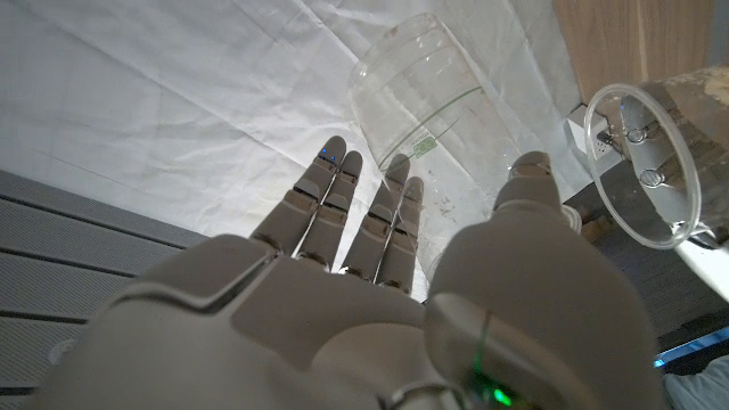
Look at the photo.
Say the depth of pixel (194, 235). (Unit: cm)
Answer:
roughly 62.9 centimeters
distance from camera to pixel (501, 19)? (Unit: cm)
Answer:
roughly 48.3 centimeters
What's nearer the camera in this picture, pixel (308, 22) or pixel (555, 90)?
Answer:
pixel (308, 22)
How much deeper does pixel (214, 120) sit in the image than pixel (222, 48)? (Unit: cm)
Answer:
roughly 6.5 centimeters
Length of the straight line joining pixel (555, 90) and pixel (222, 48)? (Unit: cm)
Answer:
roughly 72.0 centimeters
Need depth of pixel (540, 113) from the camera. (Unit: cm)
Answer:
roughly 64.2 centimeters
